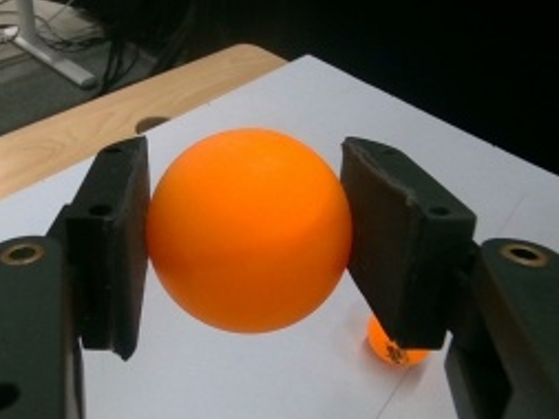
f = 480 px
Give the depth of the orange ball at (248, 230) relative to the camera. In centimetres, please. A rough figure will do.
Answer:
9 cm
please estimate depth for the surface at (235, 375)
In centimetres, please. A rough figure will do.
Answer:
29 cm
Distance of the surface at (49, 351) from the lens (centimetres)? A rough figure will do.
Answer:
5 cm
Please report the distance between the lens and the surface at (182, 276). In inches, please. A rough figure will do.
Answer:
4 in
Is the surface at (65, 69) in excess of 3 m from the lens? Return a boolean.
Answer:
False
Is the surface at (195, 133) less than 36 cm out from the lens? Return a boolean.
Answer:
False
